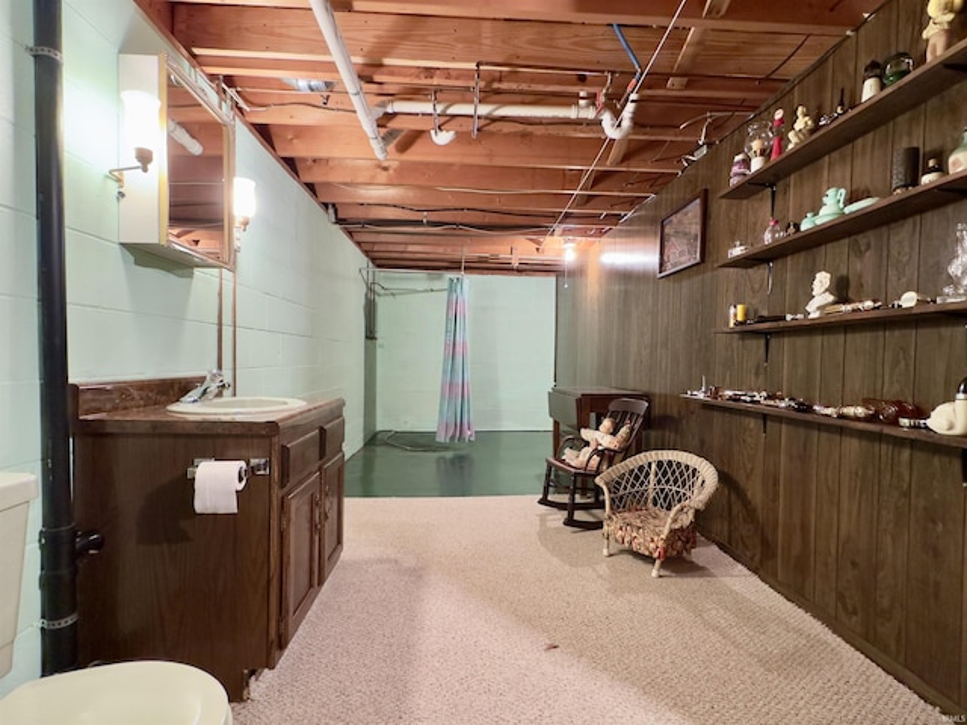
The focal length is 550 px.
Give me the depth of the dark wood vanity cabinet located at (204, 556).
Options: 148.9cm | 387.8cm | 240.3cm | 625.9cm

148.9cm

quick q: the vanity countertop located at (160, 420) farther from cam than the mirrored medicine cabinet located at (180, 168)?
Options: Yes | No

No

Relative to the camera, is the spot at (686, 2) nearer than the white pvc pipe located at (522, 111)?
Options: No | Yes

Yes

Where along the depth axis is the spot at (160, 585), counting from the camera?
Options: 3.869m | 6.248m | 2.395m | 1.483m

1.483m

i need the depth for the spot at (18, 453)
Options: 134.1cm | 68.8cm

134.1cm

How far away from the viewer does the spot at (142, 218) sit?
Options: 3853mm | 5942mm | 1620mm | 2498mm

1620mm

